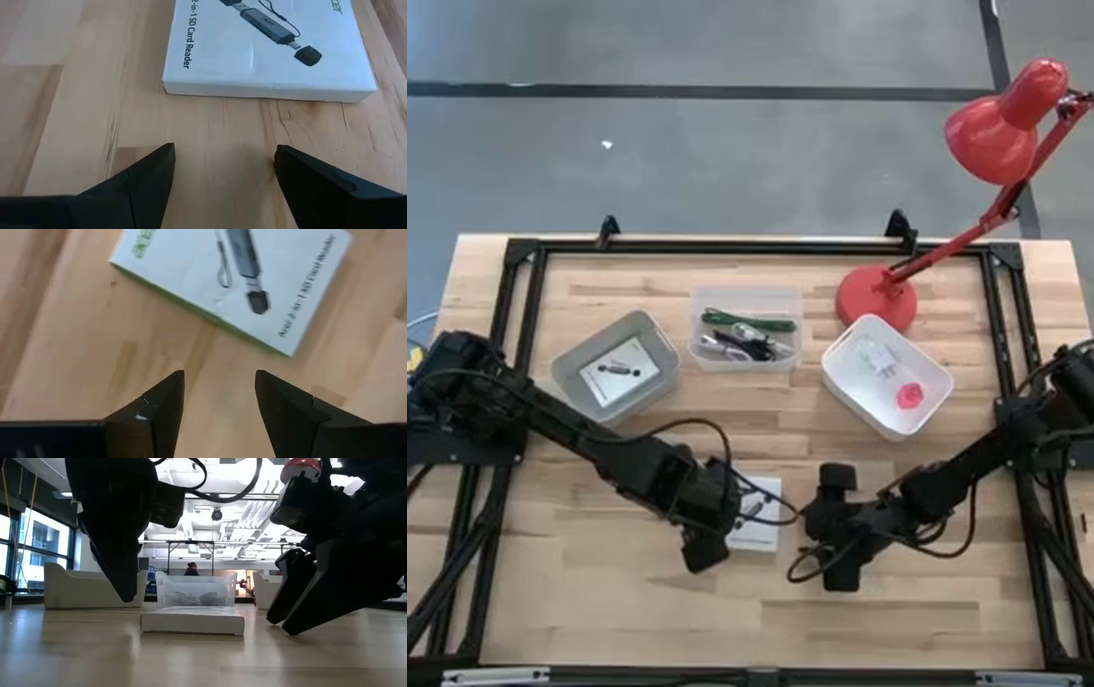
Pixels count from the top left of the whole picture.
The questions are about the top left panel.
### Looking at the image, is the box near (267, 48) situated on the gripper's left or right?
right

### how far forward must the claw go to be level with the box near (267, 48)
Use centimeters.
2.9 cm

